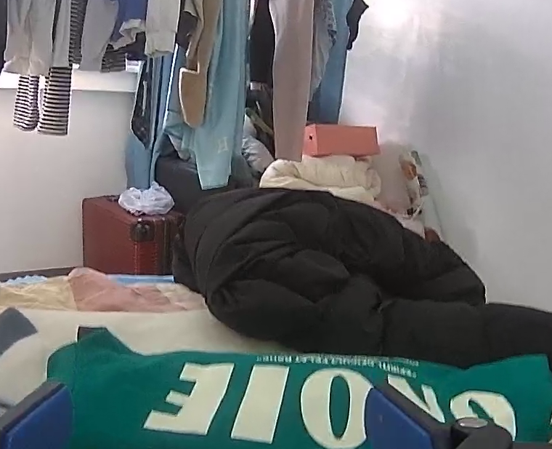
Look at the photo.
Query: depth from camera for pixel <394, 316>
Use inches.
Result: 29.6in.
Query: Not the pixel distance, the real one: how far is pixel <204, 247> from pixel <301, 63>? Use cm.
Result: 107.8cm.
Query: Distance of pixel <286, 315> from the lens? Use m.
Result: 0.644m.
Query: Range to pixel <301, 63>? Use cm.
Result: 175.4cm.
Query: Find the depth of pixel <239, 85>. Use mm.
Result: 1760mm.
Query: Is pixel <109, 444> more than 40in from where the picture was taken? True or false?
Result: False.
